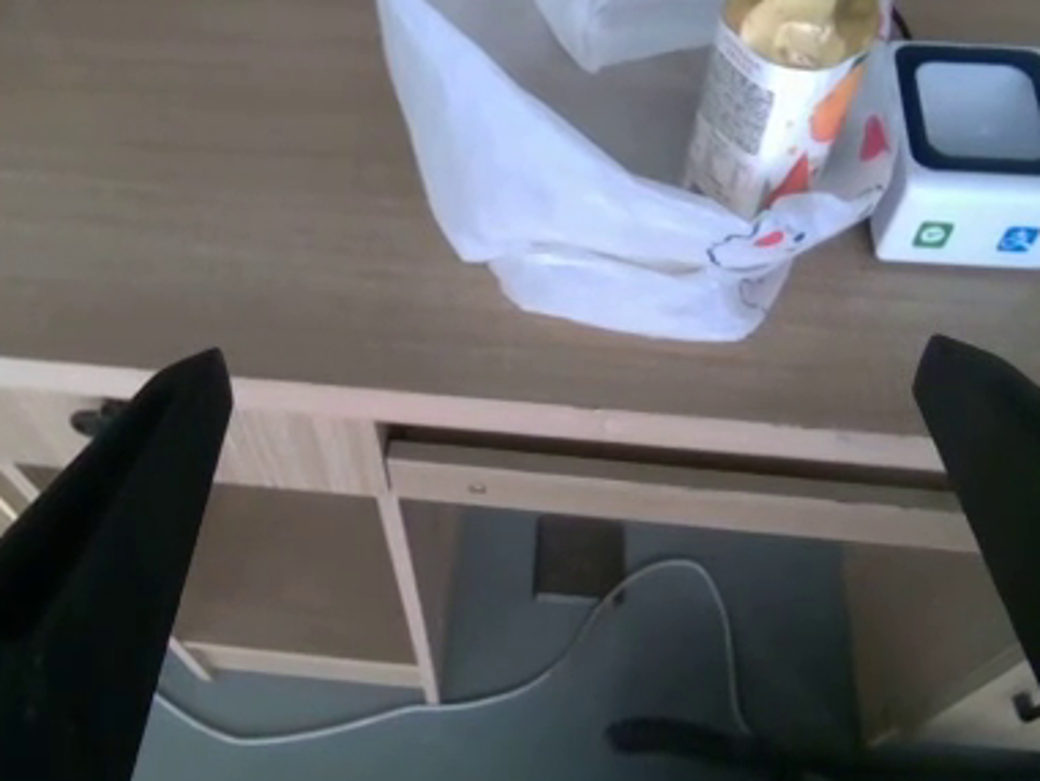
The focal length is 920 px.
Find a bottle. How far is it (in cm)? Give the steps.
Location: (798, 28)
Edge pixels: (719, 31), (859, 77)
Span in the image = √((859 − 719)² + (77 − 31)²) = 147 px
Real span ≈ 6.6 cm
Depth = focal length × real span / span in the image = 920 × 6.6 / 147 = 41.3 cm
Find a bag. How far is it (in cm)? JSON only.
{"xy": [550, 1], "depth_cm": 54.7}
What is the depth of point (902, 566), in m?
0.96
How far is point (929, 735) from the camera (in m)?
0.91
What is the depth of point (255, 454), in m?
0.54
